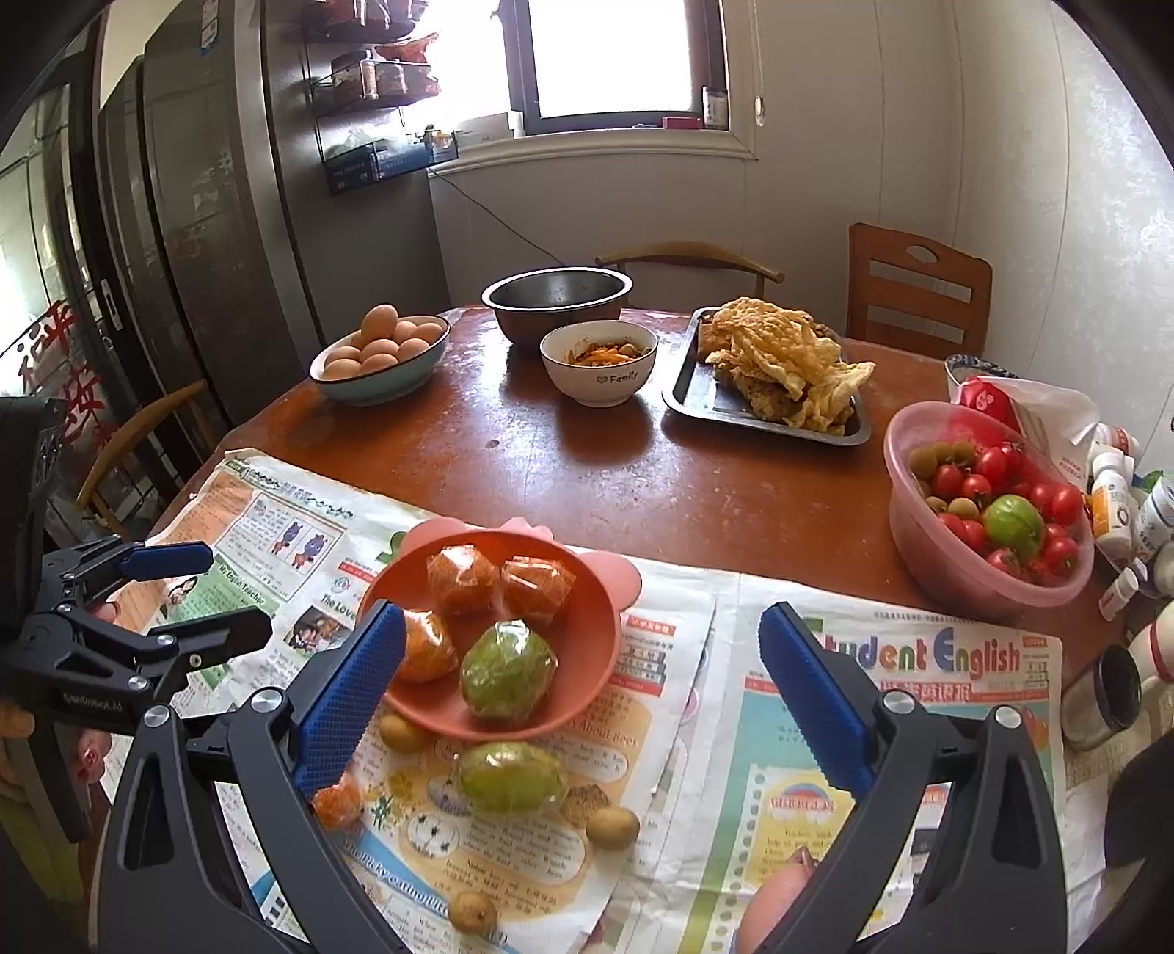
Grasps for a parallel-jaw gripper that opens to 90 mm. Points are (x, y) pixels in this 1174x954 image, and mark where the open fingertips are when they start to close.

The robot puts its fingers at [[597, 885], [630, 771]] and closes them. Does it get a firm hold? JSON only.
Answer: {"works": true}

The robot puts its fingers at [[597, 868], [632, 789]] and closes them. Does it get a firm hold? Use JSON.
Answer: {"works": true}

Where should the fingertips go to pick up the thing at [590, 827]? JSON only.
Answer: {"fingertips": [[597, 863], [629, 793]]}

